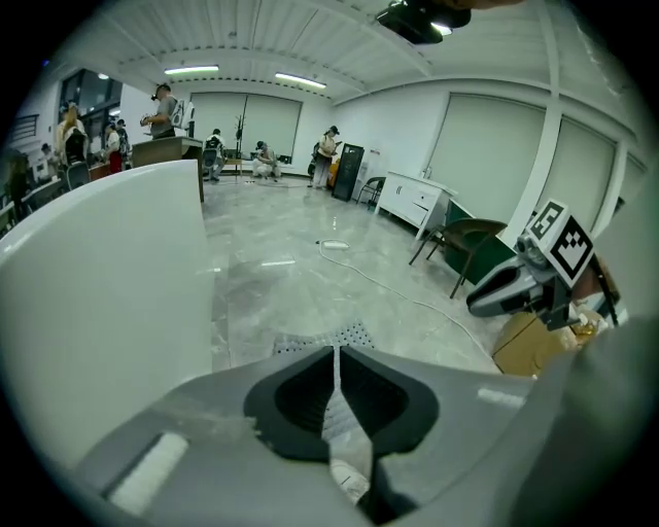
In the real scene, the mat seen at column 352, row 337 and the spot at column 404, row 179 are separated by 229 centimeters, point to point.
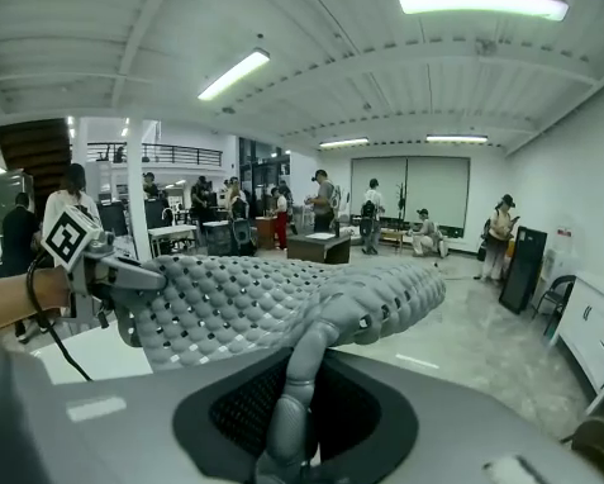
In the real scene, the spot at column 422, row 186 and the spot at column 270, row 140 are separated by 415 centimeters, point to point.
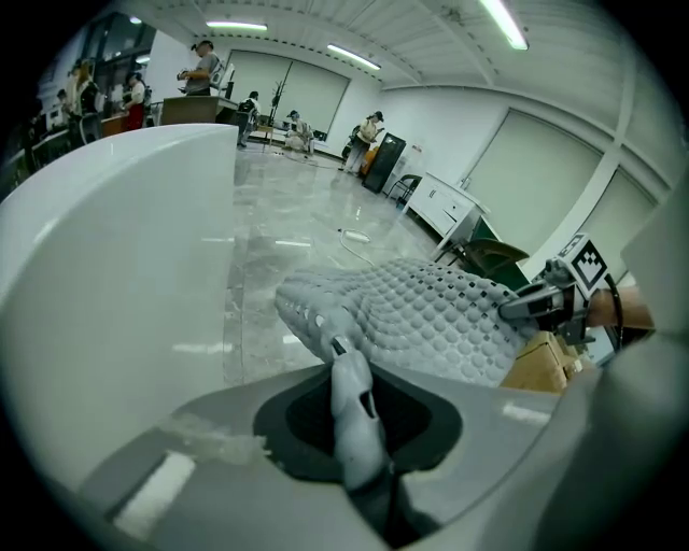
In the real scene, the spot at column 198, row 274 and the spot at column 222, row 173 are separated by 34 centimeters, point to point.
